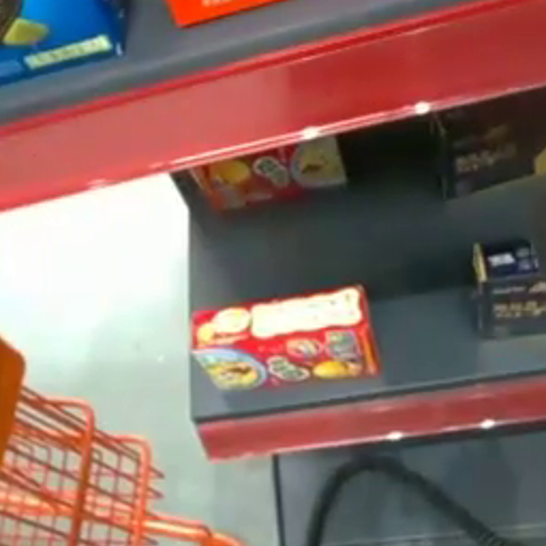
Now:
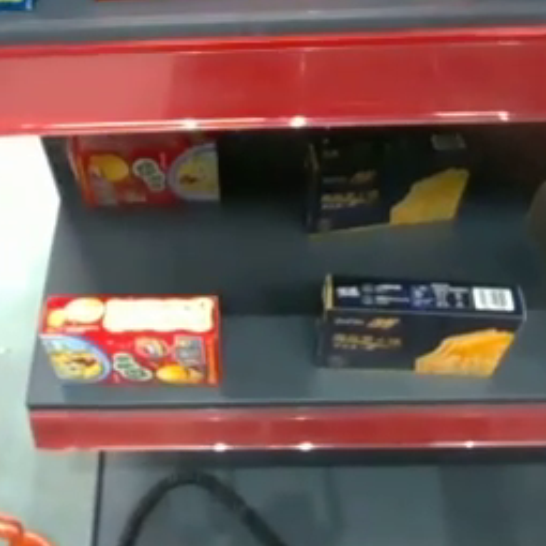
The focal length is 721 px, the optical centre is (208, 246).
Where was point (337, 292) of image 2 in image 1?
[489, 262]
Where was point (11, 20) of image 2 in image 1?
[105, 69]
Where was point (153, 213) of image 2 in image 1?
[282, 208]
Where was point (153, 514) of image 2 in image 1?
[335, 505]
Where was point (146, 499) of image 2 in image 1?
[326, 492]
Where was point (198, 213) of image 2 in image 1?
[327, 199]
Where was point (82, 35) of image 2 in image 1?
[175, 69]
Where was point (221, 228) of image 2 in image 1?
[354, 211]
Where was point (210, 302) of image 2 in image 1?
[356, 293]
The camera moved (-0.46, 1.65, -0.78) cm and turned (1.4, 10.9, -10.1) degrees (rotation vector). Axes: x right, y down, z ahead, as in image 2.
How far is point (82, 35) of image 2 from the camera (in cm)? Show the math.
Same point in image 1: (175, 69)
Lens distortion: small
Without the rotation = (175, 69) rotated by (-1.4, -10.9, 10.1) degrees = (67, 68)
Shift in y = 68 − 35 = 33 px
Pixels from centre = 68 − 246 = -178 px
Depth = (focal length × move down − pixels from centre × move ahead) ÷ shift = (721 × 1.65 − (-178) × (-0.78)) ÷ 33 = (1189.65 − 138.84) ÷ 33 = 1050.81 ÷ 33 = 31.8 cm
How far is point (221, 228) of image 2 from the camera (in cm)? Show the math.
Same point in image 1: (354, 211)
Lens distortion: small
Without the rotation = (354, 211) rotated by (-1.4, -10.9, 10.1) degrees = (218, 243)
Shift in y = 243 − 228 = 15 px
Pixels from centre = 243 − 246 = -3 px
Depth = (focal length × move down − pixels from centre × move ahead) ÷ shift = (721 × 1.65 − (-3) × (-0.78)) ÷ 15 = (1189.65 − 2.34) ÷ 15 = 1187.31 ÷ 15 = 79.2 cm
